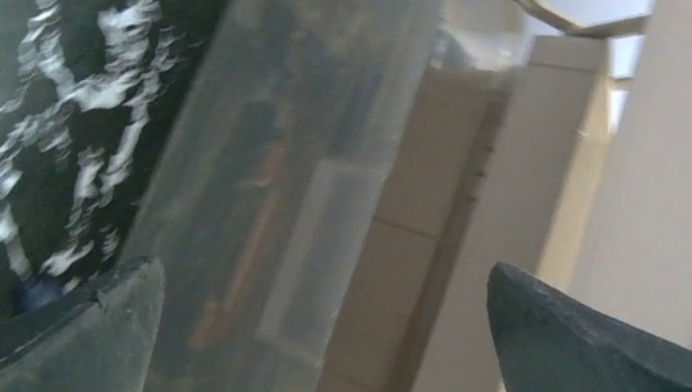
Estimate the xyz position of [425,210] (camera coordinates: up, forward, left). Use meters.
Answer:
(-0.010, 0.389, -0.052)

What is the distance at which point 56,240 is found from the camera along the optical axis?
0.258 meters

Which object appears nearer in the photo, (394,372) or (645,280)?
(645,280)

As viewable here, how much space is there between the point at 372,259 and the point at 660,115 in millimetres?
215

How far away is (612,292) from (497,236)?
135 millimetres

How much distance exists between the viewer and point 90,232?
27.2cm

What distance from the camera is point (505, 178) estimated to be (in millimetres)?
350

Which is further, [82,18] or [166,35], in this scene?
[166,35]

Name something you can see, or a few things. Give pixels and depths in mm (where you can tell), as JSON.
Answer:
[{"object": "lid", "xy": [310, 141]}, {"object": "trays", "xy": [567, 183], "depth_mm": 343}]

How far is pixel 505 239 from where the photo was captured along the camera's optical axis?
335 millimetres

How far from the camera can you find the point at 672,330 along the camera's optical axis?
192mm

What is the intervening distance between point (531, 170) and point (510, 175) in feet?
0.039

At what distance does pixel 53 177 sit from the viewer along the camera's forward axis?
249 millimetres

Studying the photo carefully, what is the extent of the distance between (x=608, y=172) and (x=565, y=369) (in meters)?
0.136

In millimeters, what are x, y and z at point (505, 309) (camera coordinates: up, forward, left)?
(-26, 134, -36)

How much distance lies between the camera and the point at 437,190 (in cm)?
39.0

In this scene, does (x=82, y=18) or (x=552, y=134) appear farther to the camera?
(x=552, y=134)

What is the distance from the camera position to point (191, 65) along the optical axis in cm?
30.1
